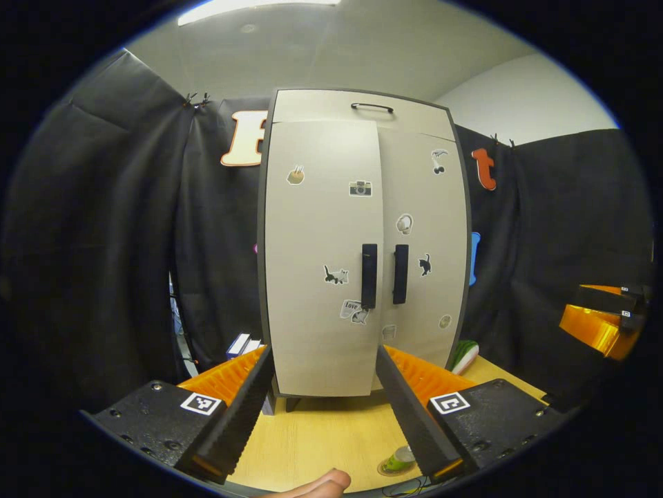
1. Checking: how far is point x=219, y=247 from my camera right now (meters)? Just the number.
0.74
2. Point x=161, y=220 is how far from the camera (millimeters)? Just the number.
571
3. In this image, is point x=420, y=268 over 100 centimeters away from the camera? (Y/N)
N
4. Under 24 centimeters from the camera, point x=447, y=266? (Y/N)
N
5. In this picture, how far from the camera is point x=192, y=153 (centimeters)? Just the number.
67
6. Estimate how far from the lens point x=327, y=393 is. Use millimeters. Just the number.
445
